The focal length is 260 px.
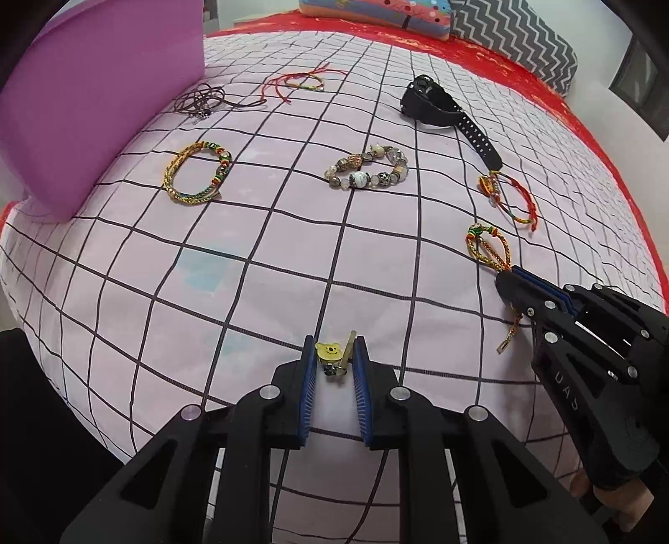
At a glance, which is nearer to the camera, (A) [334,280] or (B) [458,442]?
(B) [458,442]

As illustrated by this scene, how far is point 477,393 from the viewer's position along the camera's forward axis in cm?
11.8

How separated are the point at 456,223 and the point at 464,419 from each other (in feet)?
0.454

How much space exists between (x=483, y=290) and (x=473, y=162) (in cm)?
14.7

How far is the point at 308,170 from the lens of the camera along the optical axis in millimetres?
175

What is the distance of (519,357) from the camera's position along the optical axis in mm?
128

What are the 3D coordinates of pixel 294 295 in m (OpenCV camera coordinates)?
(-0.021, 0.008, 0.134)

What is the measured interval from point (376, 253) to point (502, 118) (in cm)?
37.9

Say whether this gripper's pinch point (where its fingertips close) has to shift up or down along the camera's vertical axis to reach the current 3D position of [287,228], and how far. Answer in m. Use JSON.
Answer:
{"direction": "up", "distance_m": 0.066}

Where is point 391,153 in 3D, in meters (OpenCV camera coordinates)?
(0.048, -0.107, 0.194)

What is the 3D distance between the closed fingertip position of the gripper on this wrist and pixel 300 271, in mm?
45

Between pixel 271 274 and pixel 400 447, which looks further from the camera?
pixel 271 274

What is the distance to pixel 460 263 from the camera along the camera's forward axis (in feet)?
0.492

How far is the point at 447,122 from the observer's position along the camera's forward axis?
0.222 meters

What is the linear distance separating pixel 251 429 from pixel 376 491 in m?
0.086

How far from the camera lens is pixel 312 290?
0.135m

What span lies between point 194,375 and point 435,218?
177 millimetres

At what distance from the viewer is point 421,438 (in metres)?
0.058

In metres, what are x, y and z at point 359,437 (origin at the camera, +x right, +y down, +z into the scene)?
(0.012, 0.076, 0.107)

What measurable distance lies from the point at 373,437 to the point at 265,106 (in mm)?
276

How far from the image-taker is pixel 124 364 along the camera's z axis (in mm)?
106

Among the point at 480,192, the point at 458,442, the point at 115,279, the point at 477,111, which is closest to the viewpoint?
the point at 458,442

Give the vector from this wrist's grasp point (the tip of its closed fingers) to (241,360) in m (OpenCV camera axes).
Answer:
(-0.046, 0.005, -0.013)

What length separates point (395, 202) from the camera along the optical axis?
16.8 cm

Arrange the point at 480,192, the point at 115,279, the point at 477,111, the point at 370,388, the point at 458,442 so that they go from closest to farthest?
the point at 458,442 → the point at 370,388 → the point at 115,279 → the point at 480,192 → the point at 477,111

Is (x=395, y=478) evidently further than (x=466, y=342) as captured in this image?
No

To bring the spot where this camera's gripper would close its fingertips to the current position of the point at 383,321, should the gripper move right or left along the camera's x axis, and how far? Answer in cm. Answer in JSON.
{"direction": "right", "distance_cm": 2.5}
